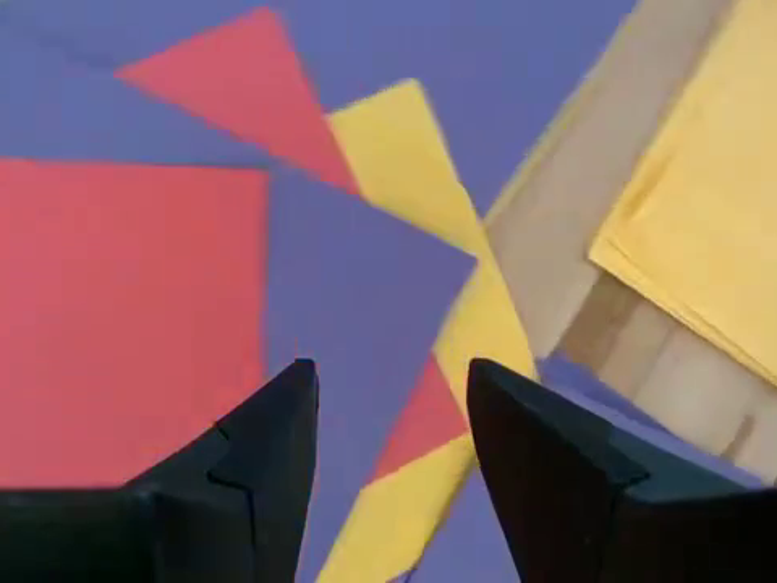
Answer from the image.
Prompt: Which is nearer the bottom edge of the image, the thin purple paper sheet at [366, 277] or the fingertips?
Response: The fingertips

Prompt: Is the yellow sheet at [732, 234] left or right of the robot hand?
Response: Right

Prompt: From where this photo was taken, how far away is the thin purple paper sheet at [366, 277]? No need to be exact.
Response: Around 0.25 meters

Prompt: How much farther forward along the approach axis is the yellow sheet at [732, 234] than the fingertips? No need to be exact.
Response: Around 0.19 meters

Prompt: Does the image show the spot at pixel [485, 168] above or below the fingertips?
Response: Above

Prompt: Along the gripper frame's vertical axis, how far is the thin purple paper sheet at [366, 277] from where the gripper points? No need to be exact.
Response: Down by 0.02 meters

